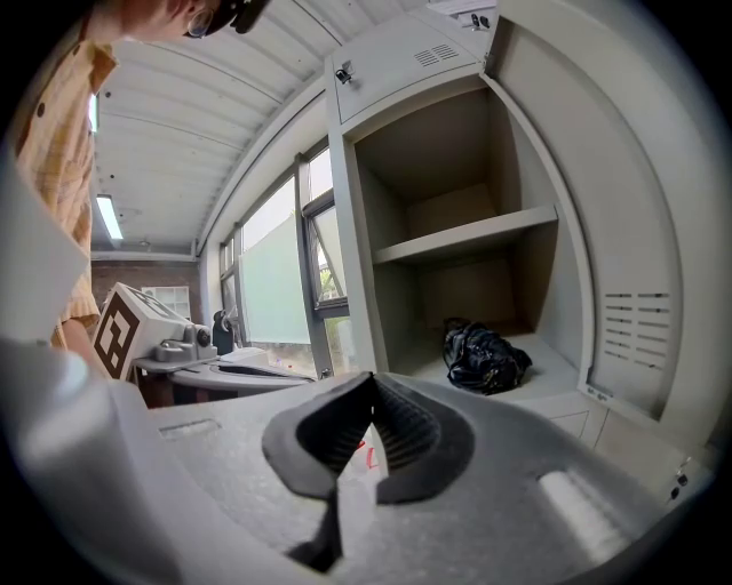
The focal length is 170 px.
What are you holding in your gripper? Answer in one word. Nothing
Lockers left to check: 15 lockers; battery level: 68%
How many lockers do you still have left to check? 15 lockers
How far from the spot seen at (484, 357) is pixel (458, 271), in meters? 0.41 meters
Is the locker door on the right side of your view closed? No, it's open.
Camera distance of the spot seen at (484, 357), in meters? 0.17 meters
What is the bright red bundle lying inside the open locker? The bundle in the locker is black, not red, and looks like a crumpled bag or piece of shiny fabric.
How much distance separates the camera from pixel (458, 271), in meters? 0.53 meters
